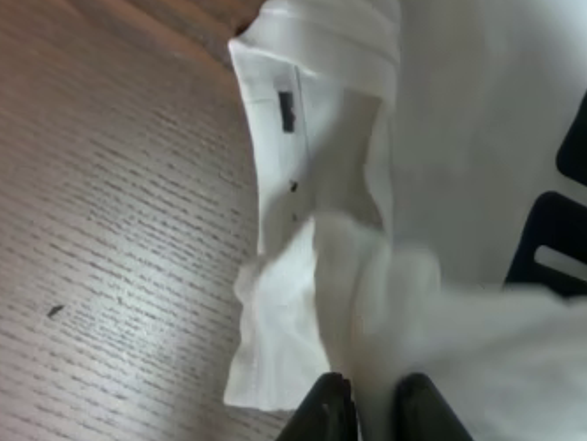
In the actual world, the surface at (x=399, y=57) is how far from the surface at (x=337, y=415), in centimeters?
About 15.3cm
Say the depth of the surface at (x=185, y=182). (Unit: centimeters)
About 21.5cm
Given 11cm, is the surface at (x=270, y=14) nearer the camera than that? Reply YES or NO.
NO
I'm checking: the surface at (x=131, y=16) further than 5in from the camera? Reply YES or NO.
YES
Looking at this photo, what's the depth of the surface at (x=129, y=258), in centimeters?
About 22.2cm
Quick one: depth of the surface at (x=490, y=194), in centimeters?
About 22.0cm
